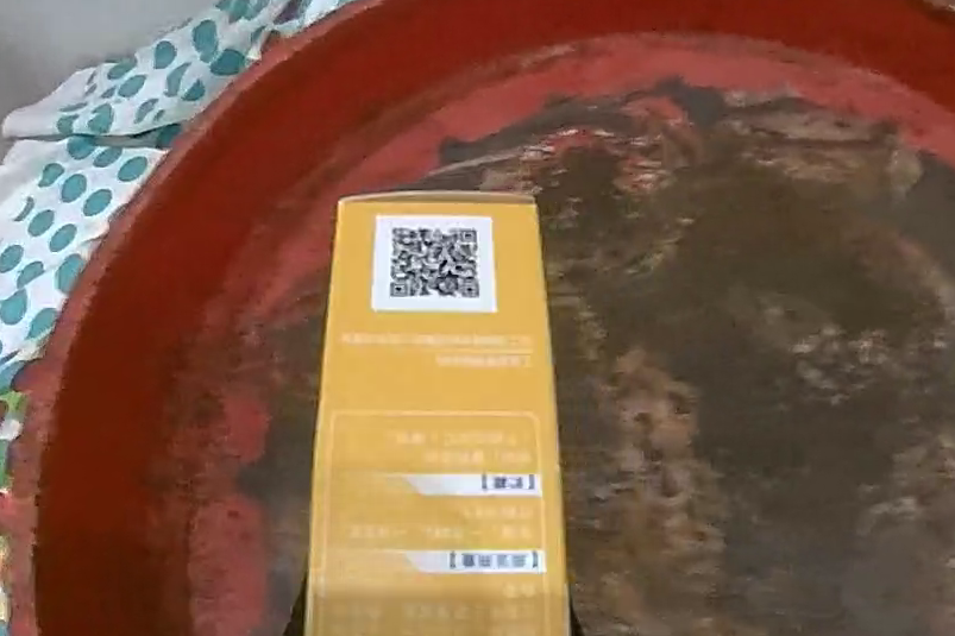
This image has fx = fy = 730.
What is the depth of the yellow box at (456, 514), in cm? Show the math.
True size ~ 3.0 cm
Opposite edges: (312, 514), (561, 514)
Size in pixels = 561 - 312 = 249 px
Depth = focal length * true size / size in pixels = 730 * 3.0 / 249 = 8.8 cm
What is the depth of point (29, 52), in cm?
54.5
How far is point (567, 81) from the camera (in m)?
0.21
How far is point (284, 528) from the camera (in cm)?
16.2
